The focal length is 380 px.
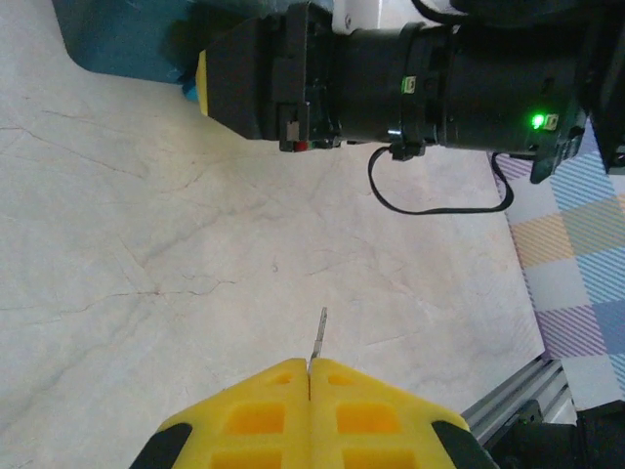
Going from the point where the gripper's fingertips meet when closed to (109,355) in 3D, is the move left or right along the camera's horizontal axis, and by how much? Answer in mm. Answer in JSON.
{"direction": "left", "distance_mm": 95}

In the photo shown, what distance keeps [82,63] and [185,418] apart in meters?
0.215

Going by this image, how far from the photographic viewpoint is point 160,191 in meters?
0.226

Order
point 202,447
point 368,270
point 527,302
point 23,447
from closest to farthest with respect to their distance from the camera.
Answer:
point 202,447 → point 23,447 → point 368,270 → point 527,302

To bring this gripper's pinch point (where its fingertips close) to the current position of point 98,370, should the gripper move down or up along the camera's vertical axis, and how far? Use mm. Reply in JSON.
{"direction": "down", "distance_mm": 28}

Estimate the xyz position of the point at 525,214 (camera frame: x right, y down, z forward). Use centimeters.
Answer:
(43.5, -4.2, 75.7)

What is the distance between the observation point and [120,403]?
0.591 ft

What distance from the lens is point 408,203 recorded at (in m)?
0.446

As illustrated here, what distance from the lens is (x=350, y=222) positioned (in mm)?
353

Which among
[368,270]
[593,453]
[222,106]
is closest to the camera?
[222,106]

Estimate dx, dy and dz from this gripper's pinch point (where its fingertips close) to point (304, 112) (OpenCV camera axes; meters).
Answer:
(-0.002, -0.093, 0.087)

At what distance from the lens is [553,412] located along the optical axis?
1.971 feet

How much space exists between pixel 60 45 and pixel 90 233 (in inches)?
4.20

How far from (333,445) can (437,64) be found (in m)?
0.162

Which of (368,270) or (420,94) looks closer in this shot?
(420,94)

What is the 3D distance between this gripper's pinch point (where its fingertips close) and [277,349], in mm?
168

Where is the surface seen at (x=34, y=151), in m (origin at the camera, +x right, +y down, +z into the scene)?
(-0.132, -0.041, 0.184)

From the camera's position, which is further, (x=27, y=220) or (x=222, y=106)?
(x=222, y=106)

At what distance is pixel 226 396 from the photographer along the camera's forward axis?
0.237 ft

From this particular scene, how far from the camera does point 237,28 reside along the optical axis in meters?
0.193

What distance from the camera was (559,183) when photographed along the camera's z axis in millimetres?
720

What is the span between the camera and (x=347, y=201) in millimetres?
360

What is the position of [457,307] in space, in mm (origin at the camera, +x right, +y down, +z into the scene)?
(182, 86, 462)

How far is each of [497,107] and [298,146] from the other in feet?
0.309

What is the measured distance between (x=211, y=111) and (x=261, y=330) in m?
0.138

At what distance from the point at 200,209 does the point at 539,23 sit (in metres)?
0.194

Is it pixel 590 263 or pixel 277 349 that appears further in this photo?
pixel 590 263
